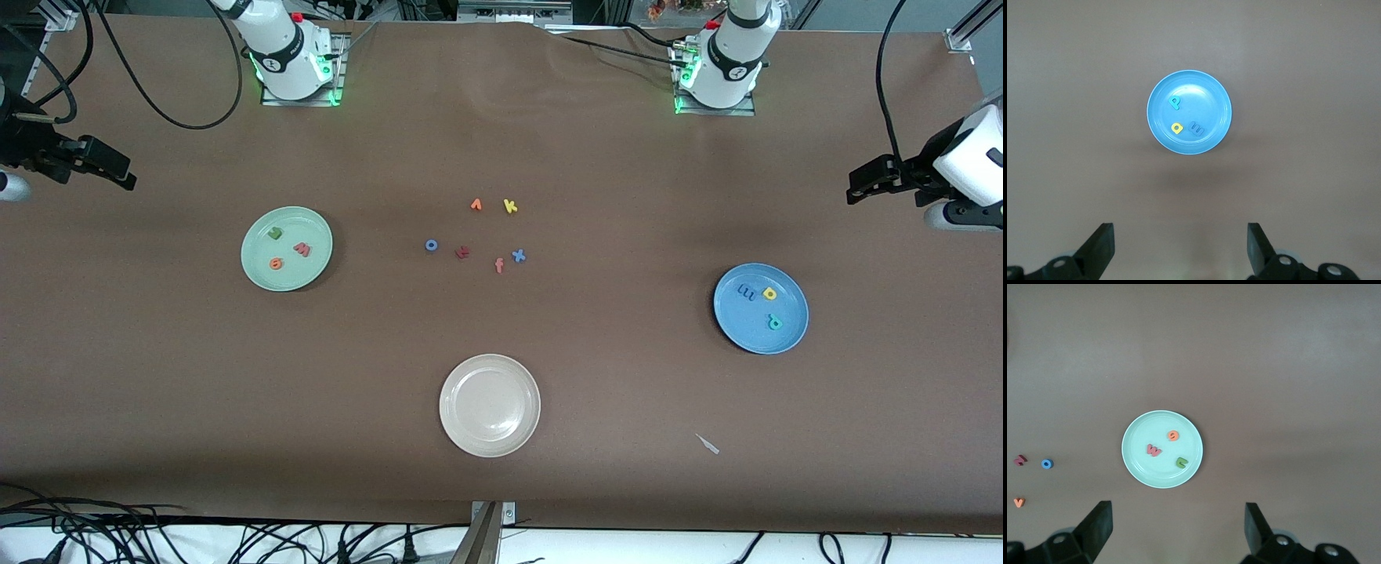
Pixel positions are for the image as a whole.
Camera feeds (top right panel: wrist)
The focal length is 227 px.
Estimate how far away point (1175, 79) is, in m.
0.524
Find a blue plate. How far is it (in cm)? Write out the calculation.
Position in the image: (1205, 97)
Edges: (1147, 112), (1231, 112)
Apparent span = 1231 − 1147 = 84 px
True span ≈ 19.7 cm
Distance from the camera = focal length × true span / apparent span = 227 × 19.7 / 84 = 53.2 cm
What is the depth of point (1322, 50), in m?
0.515
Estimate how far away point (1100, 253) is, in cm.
12.9
